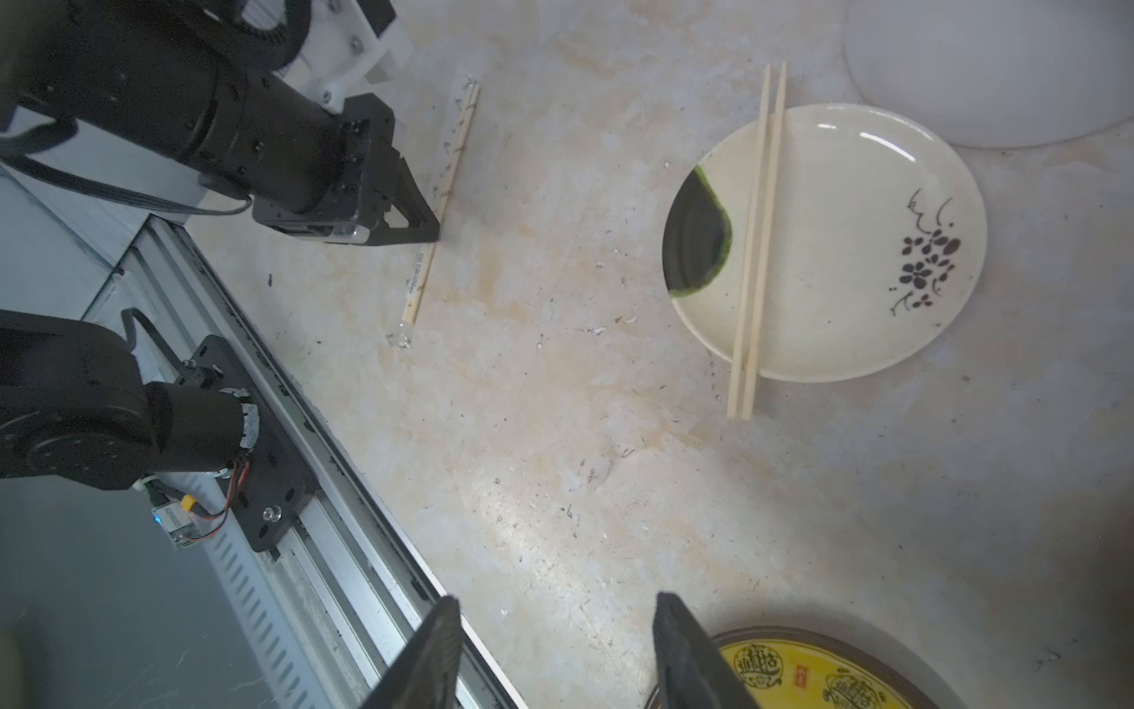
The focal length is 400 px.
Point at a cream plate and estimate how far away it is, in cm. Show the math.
Pixel: (859, 202)
Edge pixels: (730, 370), (913, 122)
Apparent size = √((913 − 730)² + (370 − 122)²) = 308 px
Real size ≈ 15.4 cm
Depth = focal length × real size / apparent size = 400 × 15.4 / 308 = 20.0 cm
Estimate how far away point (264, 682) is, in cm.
28.6
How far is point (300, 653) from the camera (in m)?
0.280
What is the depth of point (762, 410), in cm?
22.0
